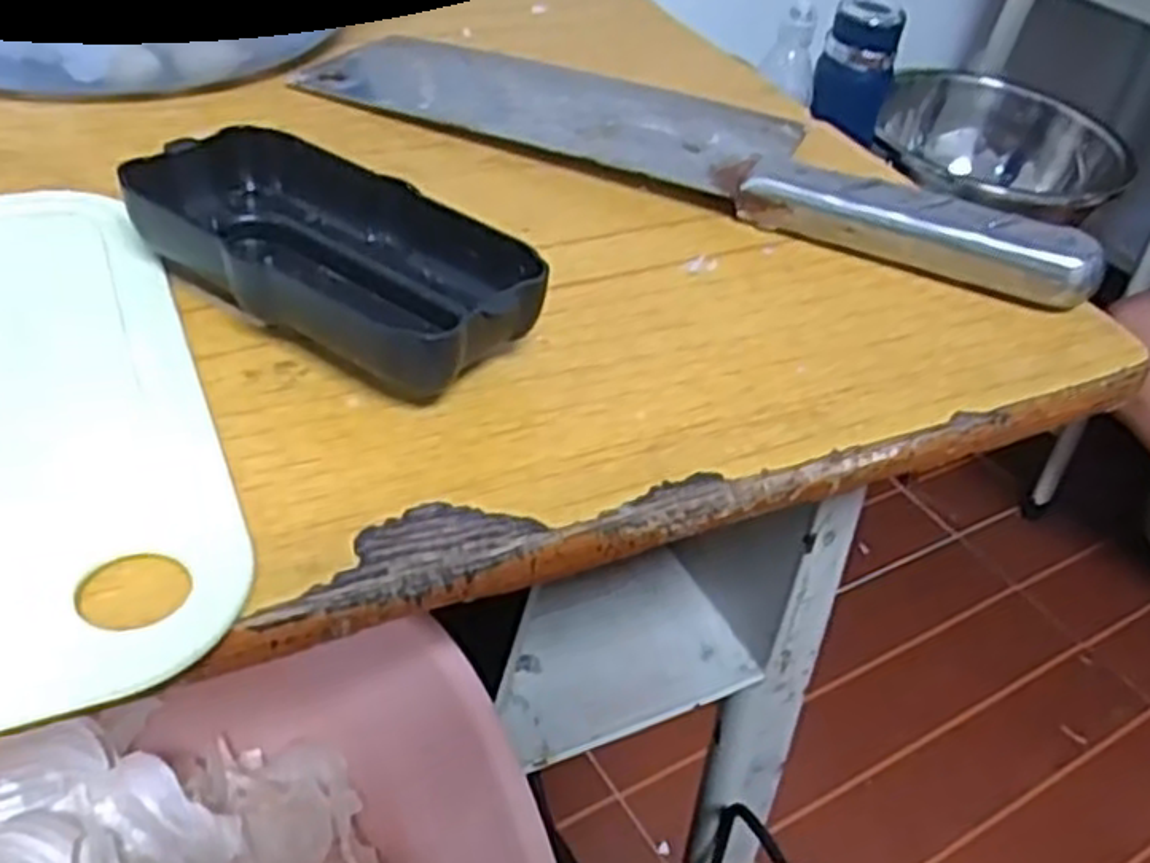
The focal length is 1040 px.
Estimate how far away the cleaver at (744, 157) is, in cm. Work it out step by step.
Edge pixels: (353, 50), (1102, 270)
Real size ≈ 27.4 cm
Size in the image = √((1102 - 353)² + (270 - 50)²) = 781 px
Distance from the camera = focal length · real size / size in the image = 1040 · 27.4 / 781 = 36.5 cm
